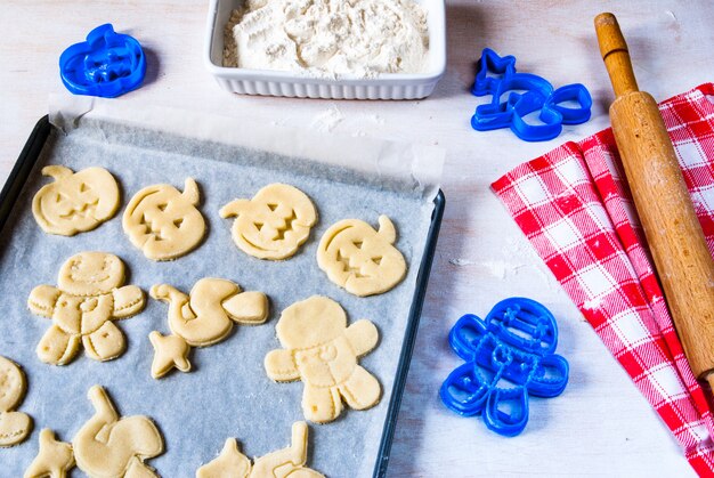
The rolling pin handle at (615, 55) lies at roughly 104.1 cm from the camera.
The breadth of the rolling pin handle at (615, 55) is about 2.4 cm.
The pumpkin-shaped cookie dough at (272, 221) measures 7.2 cm across.
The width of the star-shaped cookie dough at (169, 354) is 3.1 cm.
